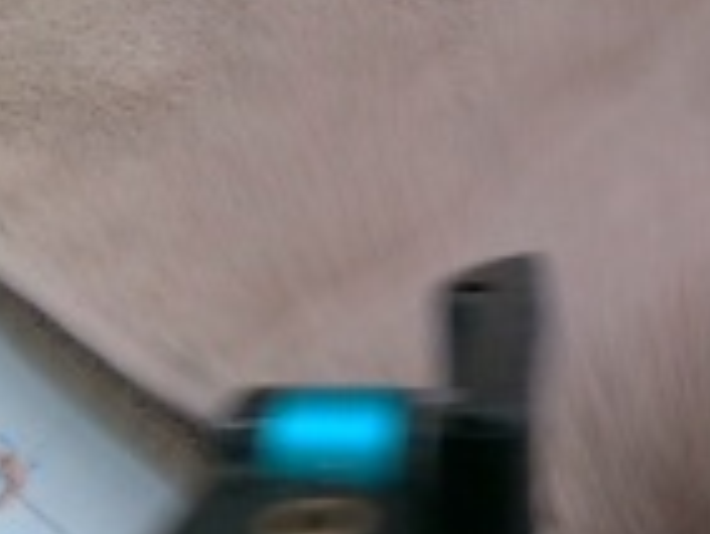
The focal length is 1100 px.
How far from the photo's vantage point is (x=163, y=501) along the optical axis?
0.181 m

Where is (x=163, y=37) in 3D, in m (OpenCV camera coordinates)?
(-0.037, -0.046, 0.232)

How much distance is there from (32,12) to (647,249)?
0.441 feet

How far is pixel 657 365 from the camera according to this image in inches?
6.98

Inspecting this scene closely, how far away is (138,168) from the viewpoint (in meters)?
0.214

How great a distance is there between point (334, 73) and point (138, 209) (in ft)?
0.155

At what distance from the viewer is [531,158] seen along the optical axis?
20.6 centimetres

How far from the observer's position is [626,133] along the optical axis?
206mm

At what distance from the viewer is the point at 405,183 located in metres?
0.206

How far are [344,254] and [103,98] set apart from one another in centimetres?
6.1

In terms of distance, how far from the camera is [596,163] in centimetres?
20.3

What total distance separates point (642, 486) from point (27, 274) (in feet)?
0.357

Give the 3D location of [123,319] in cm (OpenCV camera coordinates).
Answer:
(-3.8, 0.9, 19.2)

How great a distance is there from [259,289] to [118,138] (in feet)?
0.148

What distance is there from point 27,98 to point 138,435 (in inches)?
2.99

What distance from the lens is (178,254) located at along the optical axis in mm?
202

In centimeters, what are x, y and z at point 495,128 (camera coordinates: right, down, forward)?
(2.8, -2.7, 21.1)

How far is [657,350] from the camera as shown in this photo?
17.9cm
